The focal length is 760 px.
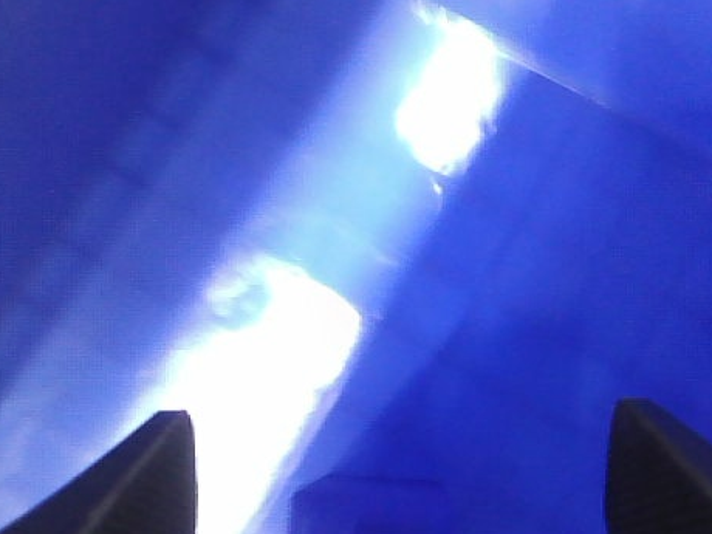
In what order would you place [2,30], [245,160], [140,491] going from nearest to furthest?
[140,491] → [2,30] → [245,160]

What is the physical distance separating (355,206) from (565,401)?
114 millimetres

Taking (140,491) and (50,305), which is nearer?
(140,491)

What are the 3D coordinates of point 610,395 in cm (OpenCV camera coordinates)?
(9.7, 4.9, 28.8)

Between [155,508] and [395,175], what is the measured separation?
0.747 ft

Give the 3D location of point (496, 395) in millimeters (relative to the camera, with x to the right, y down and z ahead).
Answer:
(54, 50, 291)

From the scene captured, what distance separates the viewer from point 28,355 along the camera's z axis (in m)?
0.306

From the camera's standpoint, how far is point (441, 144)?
1.039 feet

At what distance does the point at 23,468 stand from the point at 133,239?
96mm

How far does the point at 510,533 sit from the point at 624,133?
16.4 centimetres

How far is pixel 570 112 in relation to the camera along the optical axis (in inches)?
12.32

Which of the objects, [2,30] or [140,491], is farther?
[2,30]

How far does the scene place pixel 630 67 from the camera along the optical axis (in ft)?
0.897

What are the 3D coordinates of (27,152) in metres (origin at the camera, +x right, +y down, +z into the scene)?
(-0.107, -0.037, 0.258)

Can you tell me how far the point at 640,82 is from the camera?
0.913 feet

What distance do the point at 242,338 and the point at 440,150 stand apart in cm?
11.1

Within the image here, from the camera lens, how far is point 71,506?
9.1 cm

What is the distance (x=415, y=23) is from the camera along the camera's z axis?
0.325 m

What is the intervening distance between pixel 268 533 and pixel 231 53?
0.196 m

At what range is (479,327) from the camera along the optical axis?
0.979 feet

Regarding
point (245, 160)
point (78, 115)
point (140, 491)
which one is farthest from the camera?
point (245, 160)

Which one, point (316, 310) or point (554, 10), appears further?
point (316, 310)

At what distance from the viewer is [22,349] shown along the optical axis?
306 millimetres
